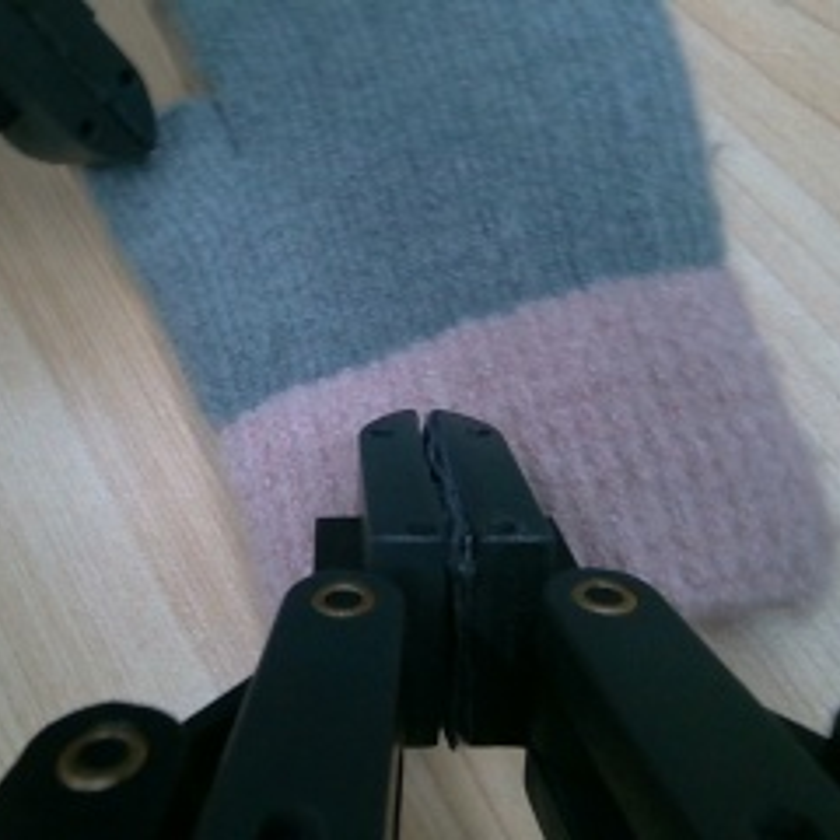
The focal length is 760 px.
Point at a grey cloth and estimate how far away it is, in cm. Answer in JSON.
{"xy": [435, 166], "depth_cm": 11.9}
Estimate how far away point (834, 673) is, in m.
0.111
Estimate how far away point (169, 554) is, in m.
0.126
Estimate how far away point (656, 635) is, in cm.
6.6
